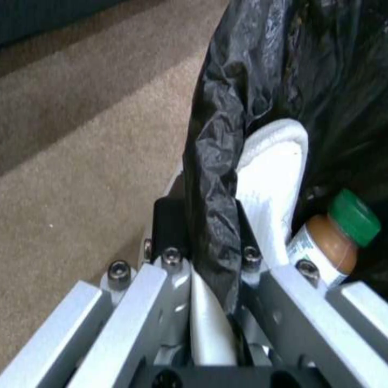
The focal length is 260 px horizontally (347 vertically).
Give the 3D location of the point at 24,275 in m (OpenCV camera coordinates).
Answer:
(-0.226, 0.082, 0.329)

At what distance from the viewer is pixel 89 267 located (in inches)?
14.38

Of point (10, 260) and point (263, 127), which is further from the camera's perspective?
point (10, 260)

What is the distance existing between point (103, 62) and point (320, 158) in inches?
16.64

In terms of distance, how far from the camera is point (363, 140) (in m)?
0.193

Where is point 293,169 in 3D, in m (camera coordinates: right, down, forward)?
(0.057, -0.011, 0.159)

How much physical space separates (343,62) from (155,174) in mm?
334

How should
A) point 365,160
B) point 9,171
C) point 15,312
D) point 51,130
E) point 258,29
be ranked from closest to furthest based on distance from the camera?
point 258,29, point 365,160, point 15,312, point 9,171, point 51,130

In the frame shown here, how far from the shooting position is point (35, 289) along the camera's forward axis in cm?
32.9

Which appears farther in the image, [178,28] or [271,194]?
[178,28]

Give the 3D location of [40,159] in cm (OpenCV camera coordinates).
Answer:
(-23.7, -4.0, 38.3)

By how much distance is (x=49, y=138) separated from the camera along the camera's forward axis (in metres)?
0.400

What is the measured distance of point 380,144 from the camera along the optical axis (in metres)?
0.193

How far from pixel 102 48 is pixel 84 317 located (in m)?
0.504

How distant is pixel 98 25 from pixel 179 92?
0.621 ft

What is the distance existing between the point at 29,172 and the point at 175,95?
0.292 meters

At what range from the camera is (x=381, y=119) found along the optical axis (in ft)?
0.600

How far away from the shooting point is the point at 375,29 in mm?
157

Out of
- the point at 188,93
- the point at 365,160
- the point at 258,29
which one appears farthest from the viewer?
the point at 188,93

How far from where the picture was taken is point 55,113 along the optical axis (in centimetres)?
41.5

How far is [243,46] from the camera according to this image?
0.124 metres

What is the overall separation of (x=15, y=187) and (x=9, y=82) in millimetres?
143

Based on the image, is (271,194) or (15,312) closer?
(271,194)
